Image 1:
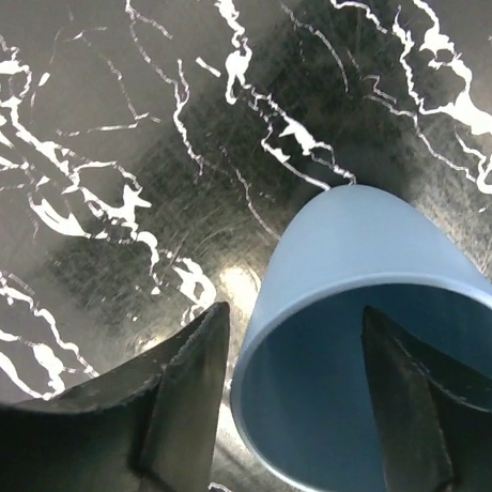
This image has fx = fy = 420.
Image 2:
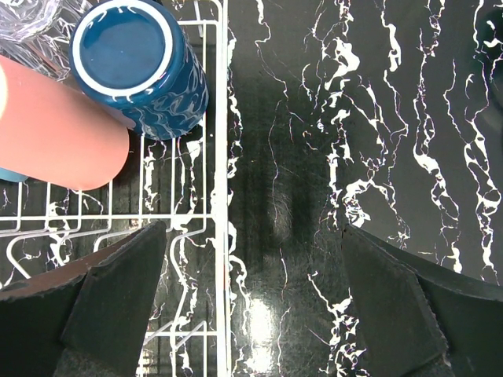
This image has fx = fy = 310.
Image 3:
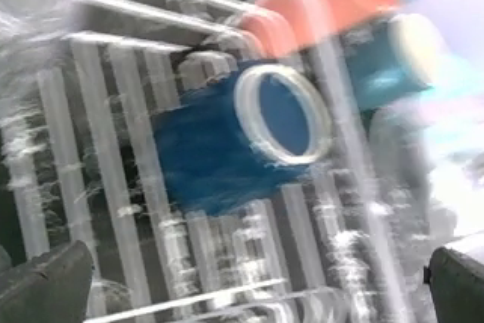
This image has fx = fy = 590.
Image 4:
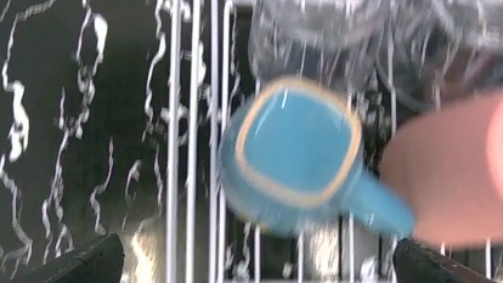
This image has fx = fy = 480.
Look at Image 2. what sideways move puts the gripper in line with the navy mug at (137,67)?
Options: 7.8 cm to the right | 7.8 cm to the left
7.8 cm to the left
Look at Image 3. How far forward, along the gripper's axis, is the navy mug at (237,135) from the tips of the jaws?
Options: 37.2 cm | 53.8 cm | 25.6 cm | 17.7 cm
17.7 cm
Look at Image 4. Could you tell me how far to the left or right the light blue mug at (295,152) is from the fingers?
1.4 cm to the right
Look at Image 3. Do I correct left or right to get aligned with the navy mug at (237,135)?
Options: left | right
left
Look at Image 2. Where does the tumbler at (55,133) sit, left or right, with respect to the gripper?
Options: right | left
left
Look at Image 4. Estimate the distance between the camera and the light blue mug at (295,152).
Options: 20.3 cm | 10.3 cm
20.3 cm
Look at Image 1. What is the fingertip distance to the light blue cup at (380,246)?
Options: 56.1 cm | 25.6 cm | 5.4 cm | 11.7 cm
5.4 cm
